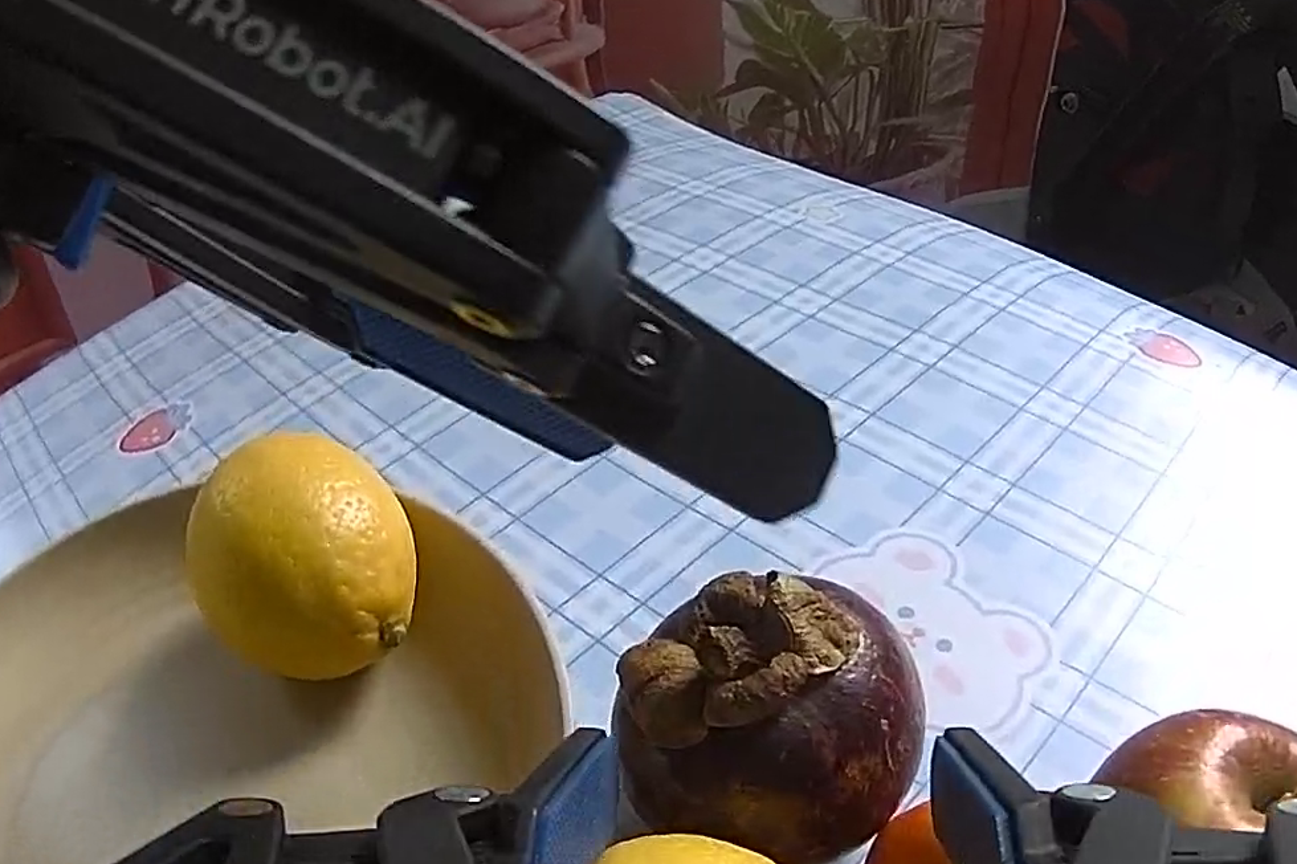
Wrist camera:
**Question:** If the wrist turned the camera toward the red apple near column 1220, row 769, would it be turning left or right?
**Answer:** right

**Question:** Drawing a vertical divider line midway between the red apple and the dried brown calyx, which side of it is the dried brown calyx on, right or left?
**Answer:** left

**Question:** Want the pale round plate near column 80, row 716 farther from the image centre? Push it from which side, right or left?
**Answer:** right

